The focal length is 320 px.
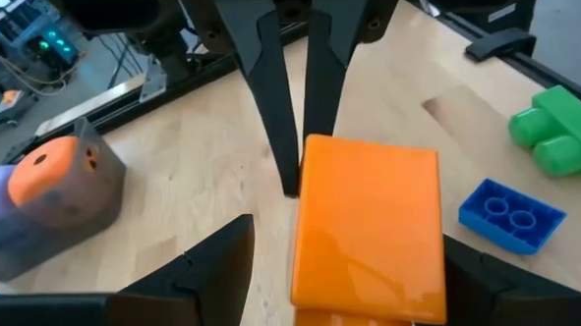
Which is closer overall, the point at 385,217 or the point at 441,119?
the point at 385,217

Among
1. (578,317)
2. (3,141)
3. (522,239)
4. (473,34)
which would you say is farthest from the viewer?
(3,141)

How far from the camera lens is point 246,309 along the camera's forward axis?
243 mm

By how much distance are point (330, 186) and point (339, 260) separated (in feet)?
0.054

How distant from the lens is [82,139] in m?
0.373

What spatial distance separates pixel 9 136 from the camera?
3.254 m

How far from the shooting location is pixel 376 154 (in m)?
0.075

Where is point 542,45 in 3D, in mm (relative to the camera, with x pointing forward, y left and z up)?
(1432, -1129, 527)

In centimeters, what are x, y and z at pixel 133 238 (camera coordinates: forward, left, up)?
(34.4, 17.2, -8.2)

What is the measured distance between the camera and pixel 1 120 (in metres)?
3.438

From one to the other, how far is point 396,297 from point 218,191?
0.296m

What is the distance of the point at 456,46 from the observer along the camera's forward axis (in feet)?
1.174

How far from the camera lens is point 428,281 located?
65mm

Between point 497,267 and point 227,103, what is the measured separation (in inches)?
16.80

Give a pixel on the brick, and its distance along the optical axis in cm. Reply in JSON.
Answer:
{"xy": [369, 224], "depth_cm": 7.0}

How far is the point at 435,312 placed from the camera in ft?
0.206

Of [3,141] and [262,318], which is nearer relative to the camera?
[262,318]

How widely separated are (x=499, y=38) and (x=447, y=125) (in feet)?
0.400
